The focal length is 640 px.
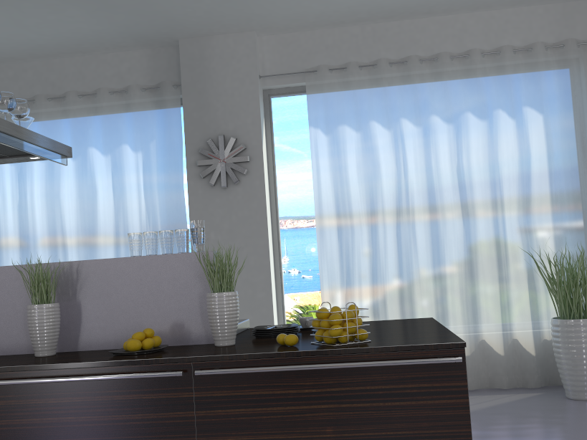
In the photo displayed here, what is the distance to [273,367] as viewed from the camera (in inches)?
97.7

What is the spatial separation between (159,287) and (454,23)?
4.28m

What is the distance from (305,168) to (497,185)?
5.91 ft

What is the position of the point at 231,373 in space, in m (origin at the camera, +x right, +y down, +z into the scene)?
(-0.25, 0.61, 2.50)

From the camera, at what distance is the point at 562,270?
504 centimetres

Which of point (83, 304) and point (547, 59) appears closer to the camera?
point (83, 304)

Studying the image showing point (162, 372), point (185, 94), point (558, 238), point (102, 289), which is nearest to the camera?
point (162, 372)

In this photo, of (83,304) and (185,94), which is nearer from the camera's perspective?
(83,304)

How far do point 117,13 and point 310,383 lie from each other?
4181mm

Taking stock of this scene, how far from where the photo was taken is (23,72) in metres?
6.53

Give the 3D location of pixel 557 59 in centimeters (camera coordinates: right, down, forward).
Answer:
(242, -147, 588)

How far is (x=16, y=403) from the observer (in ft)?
8.66

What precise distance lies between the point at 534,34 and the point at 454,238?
6.73ft

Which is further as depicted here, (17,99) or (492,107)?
(492,107)

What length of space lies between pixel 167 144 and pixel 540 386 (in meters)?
4.11

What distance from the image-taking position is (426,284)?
5808 millimetres

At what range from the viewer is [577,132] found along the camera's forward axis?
5754 millimetres

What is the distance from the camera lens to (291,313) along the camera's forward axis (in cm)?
616

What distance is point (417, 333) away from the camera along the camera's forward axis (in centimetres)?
288

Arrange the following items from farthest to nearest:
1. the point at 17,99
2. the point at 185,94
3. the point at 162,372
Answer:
the point at 185,94 > the point at 17,99 > the point at 162,372

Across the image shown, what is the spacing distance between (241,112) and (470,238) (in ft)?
8.02

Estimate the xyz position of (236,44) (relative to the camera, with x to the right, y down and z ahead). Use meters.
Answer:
(-0.55, -1.68, 6.14)

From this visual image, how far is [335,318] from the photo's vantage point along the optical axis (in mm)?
2638
